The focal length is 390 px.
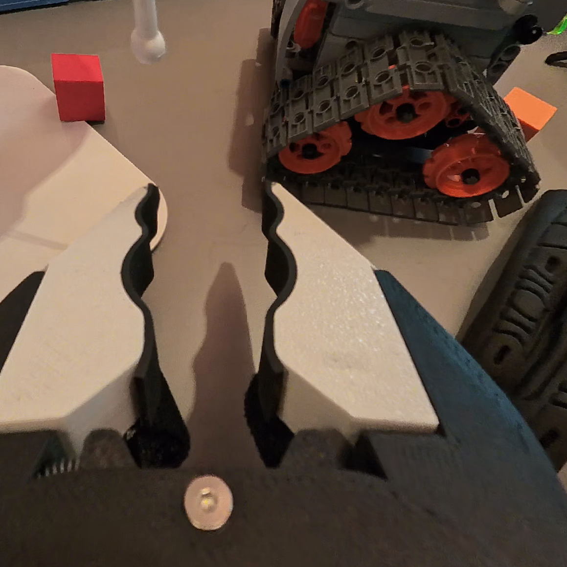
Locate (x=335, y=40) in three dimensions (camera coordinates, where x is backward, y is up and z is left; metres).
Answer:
(-0.165, 0.106, -0.022)

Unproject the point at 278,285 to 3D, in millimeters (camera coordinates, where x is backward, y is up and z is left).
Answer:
(-109, 0, 2)

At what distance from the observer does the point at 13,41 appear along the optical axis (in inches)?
8.31

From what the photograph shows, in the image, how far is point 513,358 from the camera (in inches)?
6.89

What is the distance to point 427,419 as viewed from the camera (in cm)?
7.1

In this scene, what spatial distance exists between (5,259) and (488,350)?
0.21 meters

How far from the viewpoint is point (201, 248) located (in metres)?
0.18

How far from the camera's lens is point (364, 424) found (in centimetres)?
6.9

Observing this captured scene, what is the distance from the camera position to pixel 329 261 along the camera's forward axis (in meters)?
0.10

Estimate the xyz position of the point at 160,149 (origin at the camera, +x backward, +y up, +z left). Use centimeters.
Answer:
(-20.3, 7.5, 6.9)

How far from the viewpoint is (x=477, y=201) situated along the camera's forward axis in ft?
0.73

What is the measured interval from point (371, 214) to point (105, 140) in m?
0.15

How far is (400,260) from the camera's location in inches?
8.17

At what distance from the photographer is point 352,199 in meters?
0.21

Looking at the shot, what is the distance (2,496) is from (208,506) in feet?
0.09
